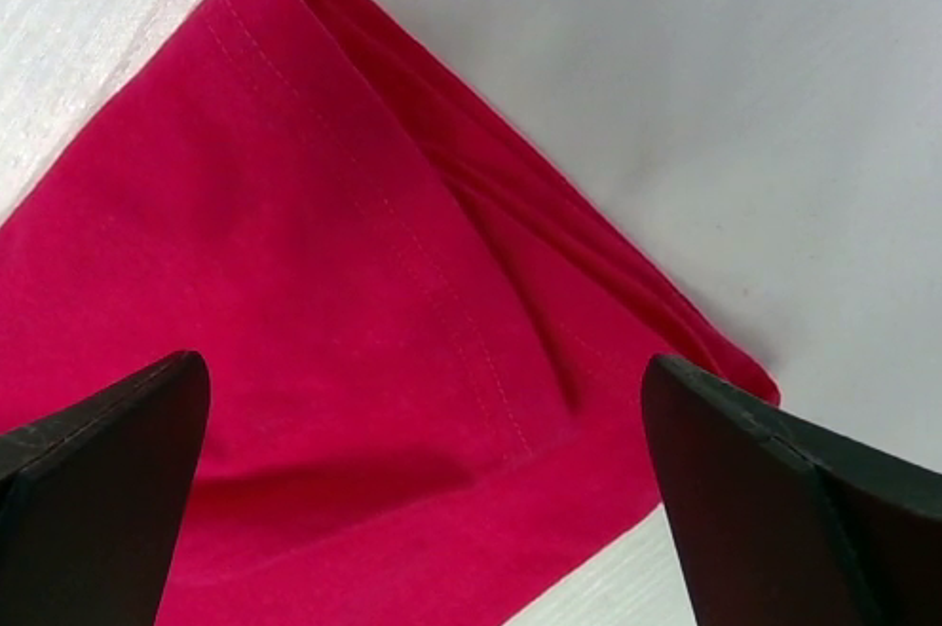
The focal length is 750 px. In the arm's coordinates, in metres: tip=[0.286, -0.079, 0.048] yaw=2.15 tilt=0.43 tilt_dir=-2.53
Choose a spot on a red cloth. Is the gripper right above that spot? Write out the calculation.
Red cloth: pixel (426, 332)
Where the gripper would land: (415, 273)
Error right in the image ≈ 0.002 m
Error up in the image ≈ -0.017 m
Image right, in the arm's axes = (cos(yaw), sin(yaw)) = (cos(2.15), sin(2.15)) = (-0.547, 0.837)
Image up, in the arm's axes = (-sin(yaw), cos(yaw)) = (-0.837, -0.547)
Move = error right · image right + error up · image up = 0.002 · (-0.547, 0.837) + (-0.017) · (-0.837, -0.547) = (0.013, 0.011) m
Goal = tip + move = (0.286, -0.079) + (0.013, 0.011) = (0.299, -0.068) m
Length of the move = √(0.013² + 0.011²) = 0.017 m
Lined up (within 0.02 m)? 0.017 < 0.02, so yes
